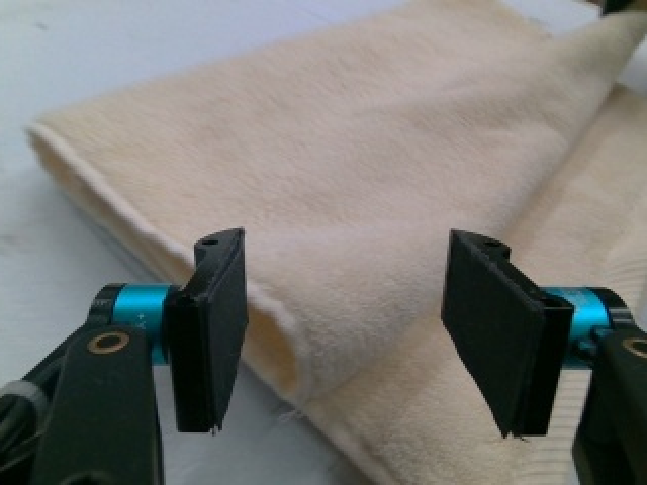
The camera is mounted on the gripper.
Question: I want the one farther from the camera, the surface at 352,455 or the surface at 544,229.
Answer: the surface at 544,229

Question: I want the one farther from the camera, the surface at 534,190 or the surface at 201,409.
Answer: the surface at 534,190

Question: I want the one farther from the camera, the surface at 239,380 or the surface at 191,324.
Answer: the surface at 239,380

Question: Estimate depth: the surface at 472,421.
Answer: about 13.3 centimeters

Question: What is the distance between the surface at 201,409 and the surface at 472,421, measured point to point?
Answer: about 9.2 centimeters

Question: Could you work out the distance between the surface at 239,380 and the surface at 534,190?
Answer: about 17.7 centimeters

